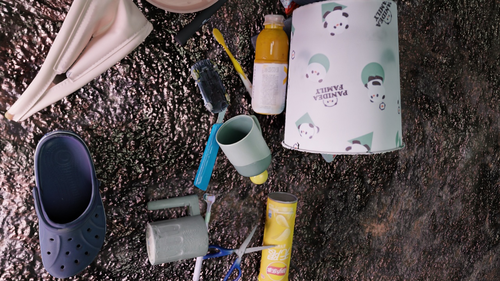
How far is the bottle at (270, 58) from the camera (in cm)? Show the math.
Edges: (274, 14), (267, 114)
Physical size across the view ~ 19.8 cm
Size in the image = sqrt((274 - 267)**2 + (114 - 14)**2) = 100 px
Focal length ~ 360 px
Depth = focal length * physical size / size in the image = 360 * 19.8 / 100 = 71.3 cm
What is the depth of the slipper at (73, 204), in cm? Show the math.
Edges: (59, 130), (78, 273)
Physical size across the view ~ 23.6 cm
Size in the image = sqrt((78 - 59)**2 + (273 - 130)**2) = 144 px
Depth = focal length * physical size / size in the image = 360 * 23.6 / 144 = 59.0 cm
